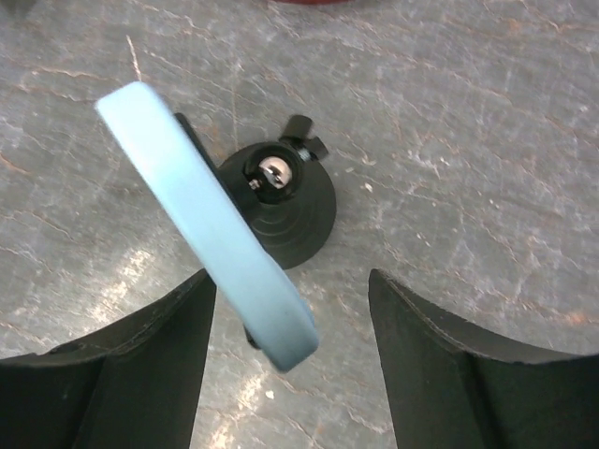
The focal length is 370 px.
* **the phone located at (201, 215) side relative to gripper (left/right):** left
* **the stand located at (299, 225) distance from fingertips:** 17 centimeters
